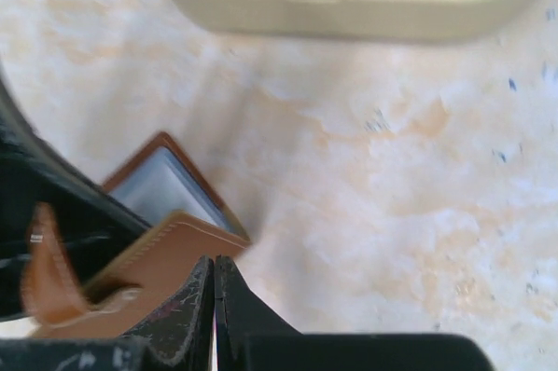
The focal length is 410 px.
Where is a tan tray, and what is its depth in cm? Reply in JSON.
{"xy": [429, 10], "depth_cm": 17.3}
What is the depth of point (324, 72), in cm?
21.4
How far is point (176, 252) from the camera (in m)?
0.164
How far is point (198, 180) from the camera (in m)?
0.227
